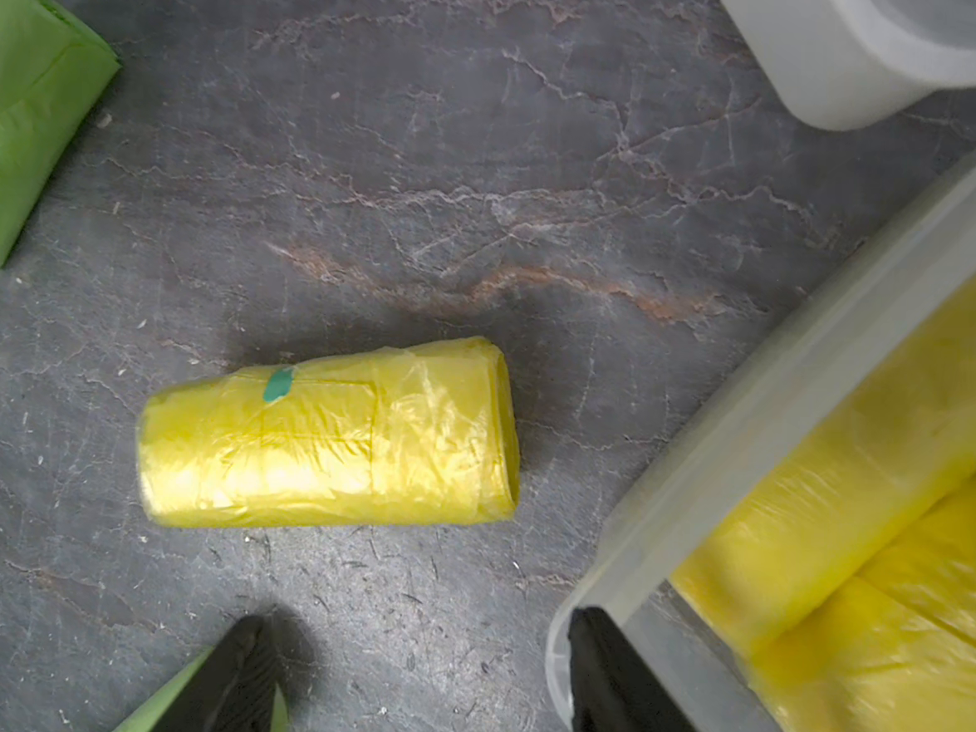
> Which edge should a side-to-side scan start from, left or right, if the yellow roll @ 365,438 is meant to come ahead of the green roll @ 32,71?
Right
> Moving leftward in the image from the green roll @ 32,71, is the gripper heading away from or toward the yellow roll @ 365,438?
Away from
